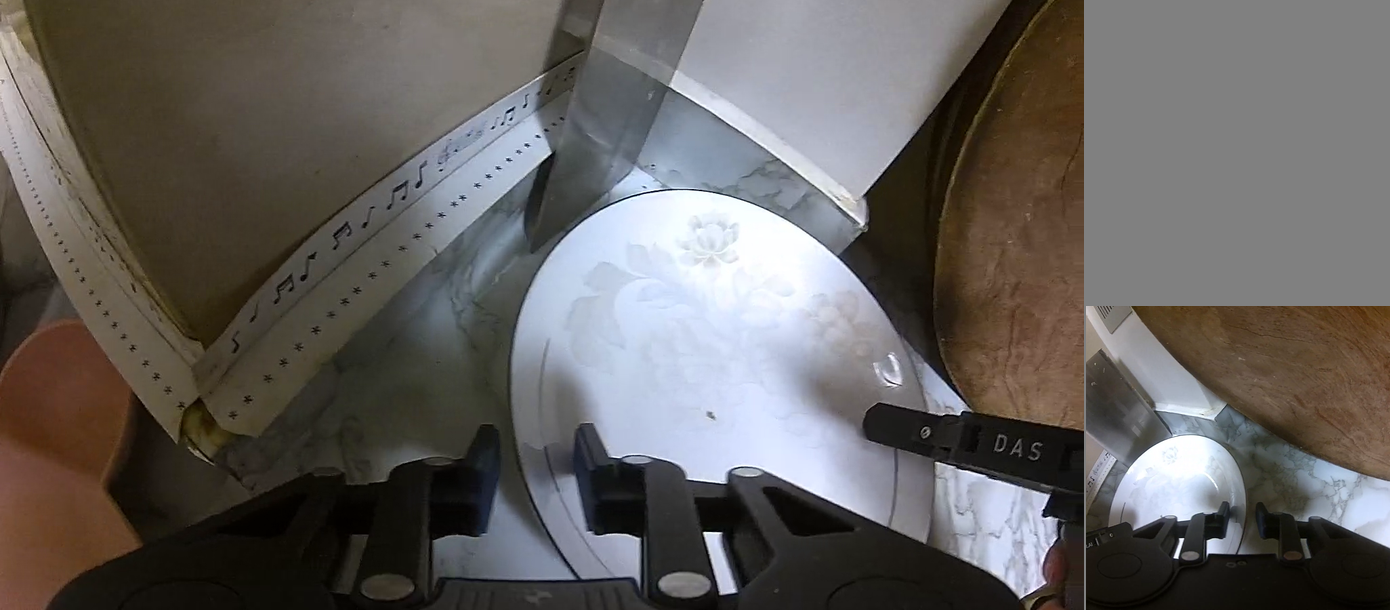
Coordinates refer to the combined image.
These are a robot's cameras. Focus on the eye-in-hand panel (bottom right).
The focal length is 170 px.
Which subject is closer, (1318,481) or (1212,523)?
(1212,523)

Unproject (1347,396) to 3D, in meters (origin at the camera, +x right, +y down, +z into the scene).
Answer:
(0.068, -0.039, 0.088)

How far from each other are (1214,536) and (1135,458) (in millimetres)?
213

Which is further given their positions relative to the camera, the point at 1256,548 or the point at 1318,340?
the point at 1256,548

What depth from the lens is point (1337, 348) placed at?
65mm

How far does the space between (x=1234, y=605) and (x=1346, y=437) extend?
134mm

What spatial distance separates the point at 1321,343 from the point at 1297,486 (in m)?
0.138

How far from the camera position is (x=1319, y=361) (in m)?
0.079

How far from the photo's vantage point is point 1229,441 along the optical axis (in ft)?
0.735

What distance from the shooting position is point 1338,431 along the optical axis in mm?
119

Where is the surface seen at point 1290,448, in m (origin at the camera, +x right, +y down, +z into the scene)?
(0.061, -0.011, 0.199)

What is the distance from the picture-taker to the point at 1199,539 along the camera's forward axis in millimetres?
68

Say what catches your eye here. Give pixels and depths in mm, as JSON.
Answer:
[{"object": "big round wooden board", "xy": [1316, 383], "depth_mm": 93}, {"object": "marble counter", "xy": [1328, 493], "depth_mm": 157}]

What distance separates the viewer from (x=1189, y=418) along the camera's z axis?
21.6 centimetres

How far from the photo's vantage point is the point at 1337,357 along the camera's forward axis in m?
0.070

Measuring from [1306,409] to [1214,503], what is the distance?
0.434 feet

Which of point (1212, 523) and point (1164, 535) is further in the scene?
point (1212, 523)

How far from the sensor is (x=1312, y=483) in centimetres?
16.8
